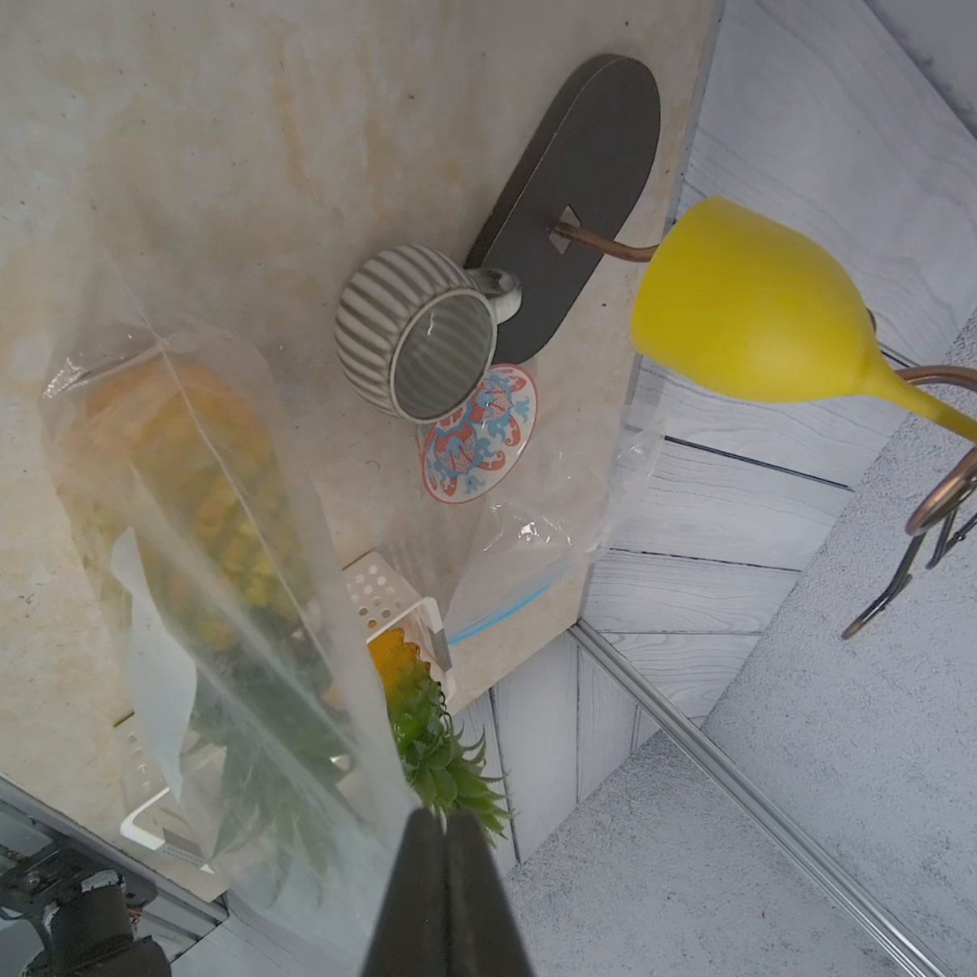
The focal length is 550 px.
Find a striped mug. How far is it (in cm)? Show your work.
Location: (417, 364)
Opposite edges: (338, 309), (492, 356)
Size in pixels = √((492 − 338)² + (356 − 309)²) = 161 px
Actual size ≈ 10.7 cm
Distance from the camera = focal length × actual size ÷ size in pixels = 550 × 10.7 ÷ 161 = 36.6 cm
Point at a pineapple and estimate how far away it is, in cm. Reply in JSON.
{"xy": [444, 768], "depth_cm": 49.6}
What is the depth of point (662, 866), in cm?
79.9
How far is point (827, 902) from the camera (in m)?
0.752
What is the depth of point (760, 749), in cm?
79.7
